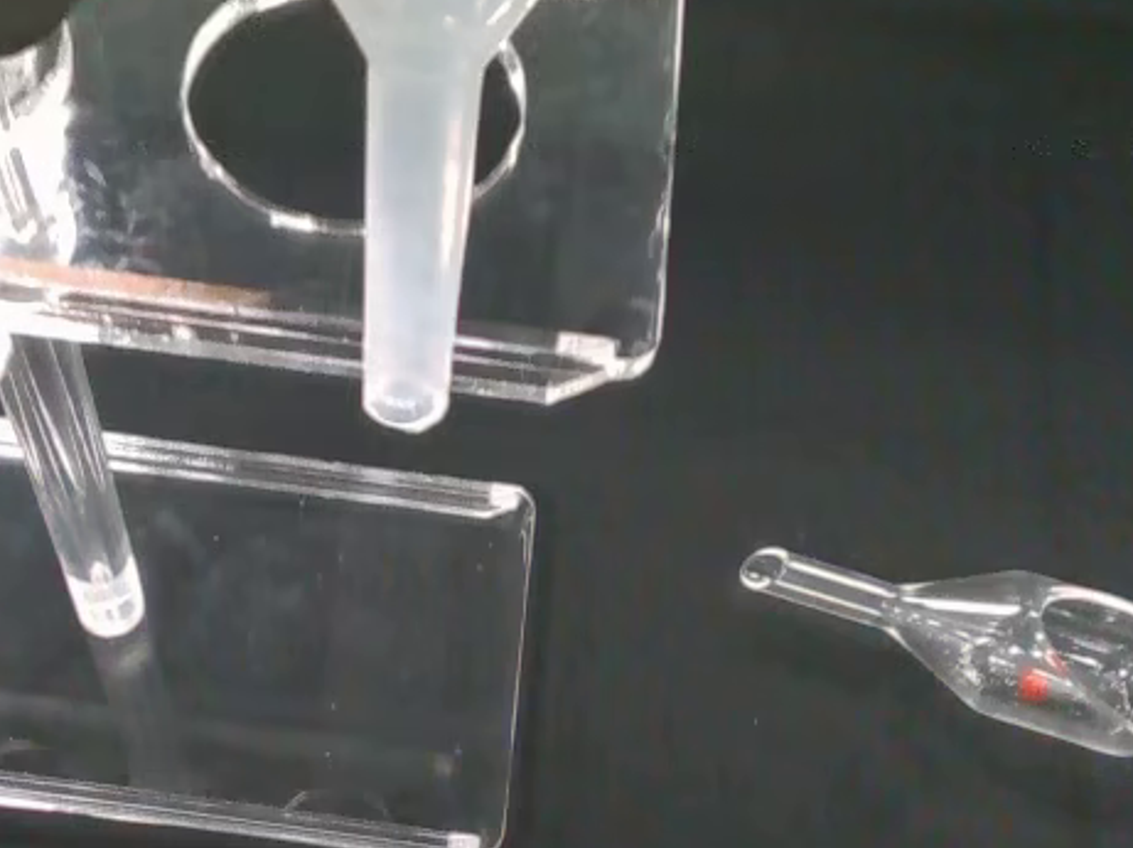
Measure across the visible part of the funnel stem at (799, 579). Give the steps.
Physical span ≈ 3.6 cm
Endpoints: (745, 562), (893, 610)
Span in the image = √((893 - 745)² + (610 - 562)²) = 156 px
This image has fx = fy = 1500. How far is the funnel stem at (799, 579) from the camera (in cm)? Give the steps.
Distance from the camera = focal length × physical span / span in the image = 1500 × 3.6 / 156 = 34.6 cm
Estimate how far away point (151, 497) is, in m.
0.378
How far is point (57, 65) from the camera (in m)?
0.200
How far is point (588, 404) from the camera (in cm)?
39.9
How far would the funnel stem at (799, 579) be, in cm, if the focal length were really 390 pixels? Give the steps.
Distance from the camera = focal length × physical span / span in the image = 390 × 3.6 / 156 = 9.0 cm
